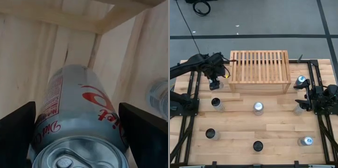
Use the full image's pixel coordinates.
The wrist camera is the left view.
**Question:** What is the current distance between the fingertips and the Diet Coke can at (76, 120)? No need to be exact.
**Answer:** ~22 mm

